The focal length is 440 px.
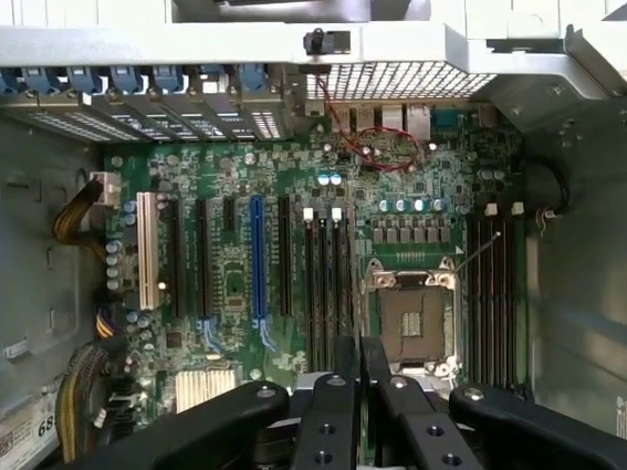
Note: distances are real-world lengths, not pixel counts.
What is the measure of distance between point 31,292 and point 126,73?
14.5 cm

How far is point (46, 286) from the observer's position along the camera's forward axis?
0.275 metres

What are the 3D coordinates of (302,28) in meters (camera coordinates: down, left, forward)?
(-0.087, 0.005, 0.181)

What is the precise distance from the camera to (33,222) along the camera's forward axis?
26.3 cm

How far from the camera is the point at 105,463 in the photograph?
0.076 m

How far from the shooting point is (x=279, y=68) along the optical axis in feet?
0.732

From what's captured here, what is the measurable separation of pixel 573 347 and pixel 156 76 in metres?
0.296

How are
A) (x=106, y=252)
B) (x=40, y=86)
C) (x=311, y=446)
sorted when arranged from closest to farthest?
1. (x=311, y=446)
2. (x=40, y=86)
3. (x=106, y=252)

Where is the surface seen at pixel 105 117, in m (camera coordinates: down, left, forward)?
(-0.068, 0.120, 0.251)

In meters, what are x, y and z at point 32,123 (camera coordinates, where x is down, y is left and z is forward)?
(-0.066, 0.165, 0.256)

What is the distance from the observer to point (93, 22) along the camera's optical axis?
0.348 m

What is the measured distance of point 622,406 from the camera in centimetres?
23.3

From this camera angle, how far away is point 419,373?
335mm

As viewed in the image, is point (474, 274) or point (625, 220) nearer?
point (625, 220)

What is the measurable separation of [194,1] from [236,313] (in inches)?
9.26

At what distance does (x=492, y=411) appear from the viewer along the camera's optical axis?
9.4 centimetres

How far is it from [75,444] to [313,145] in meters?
0.249

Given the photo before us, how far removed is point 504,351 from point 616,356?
10.5 cm

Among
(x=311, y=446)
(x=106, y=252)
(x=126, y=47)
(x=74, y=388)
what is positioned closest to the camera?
(x=311, y=446)

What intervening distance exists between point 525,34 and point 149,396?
1.125 feet

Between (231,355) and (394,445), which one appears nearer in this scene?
(394,445)

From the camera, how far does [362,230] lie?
1.100 ft

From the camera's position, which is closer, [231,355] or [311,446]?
[311,446]
